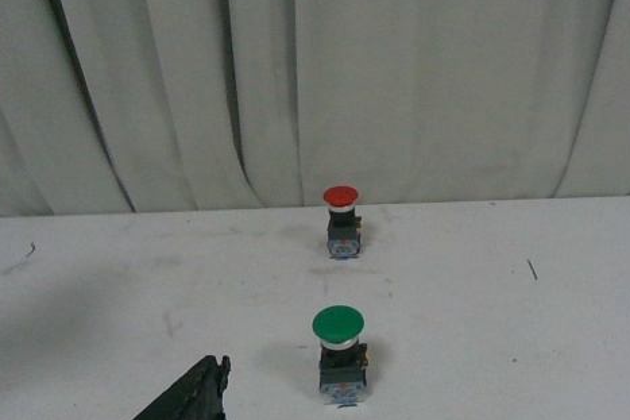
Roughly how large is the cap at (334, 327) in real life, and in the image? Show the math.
Real span ≈ 3.5 cm
Opposite edges: (313, 327), (362, 327)
Apparent span = 362 − 313 = 49 px
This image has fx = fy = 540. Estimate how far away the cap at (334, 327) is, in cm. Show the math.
Depth = focal length × real span / apparent span = 540 × 3.5 / 49 = 38.6 cm
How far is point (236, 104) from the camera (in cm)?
62.6
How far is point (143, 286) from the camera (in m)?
0.58
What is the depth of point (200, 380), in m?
0.09
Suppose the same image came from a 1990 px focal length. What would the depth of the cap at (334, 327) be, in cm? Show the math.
Depth = focal length × real span / apparent span = 1990 × 3.5 / 49 = 142.1 cm
